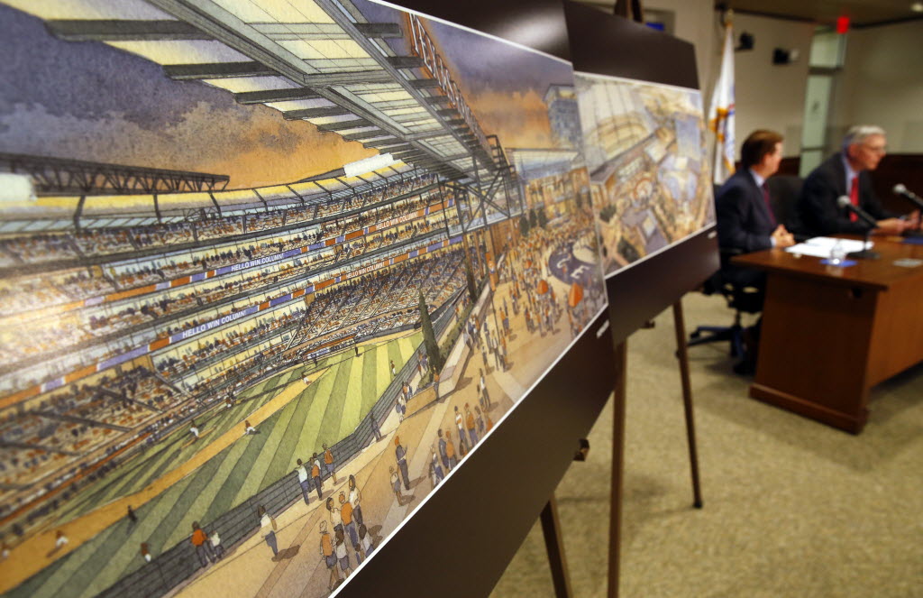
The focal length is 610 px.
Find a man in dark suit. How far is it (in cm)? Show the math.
Location: (750, 224)
Opposite edges: (742, 372), (755, 132)
Apparent span = sqrt((755 - 742)^2 + (372 - 132)^2) = 240 px
True span ≈ 120.9 cm
Depth = focal length * true span / apparent span = 610 * 120.9 / 240 = 307.3 cm
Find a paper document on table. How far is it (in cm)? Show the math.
Location: (826, 245)
Opposite edges: (785, 249), (873, 243)
Apparent span = sqrt((873 - 785)^2 + (249 - 243)^2) = 88 px
True span ≈ 42.8 cm
Depth = focal length * true span / apparent span = 610 * 42.8 / 88 = 296.7 cm
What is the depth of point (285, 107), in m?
0.81
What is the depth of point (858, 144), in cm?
339.7
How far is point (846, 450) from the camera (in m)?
2.54
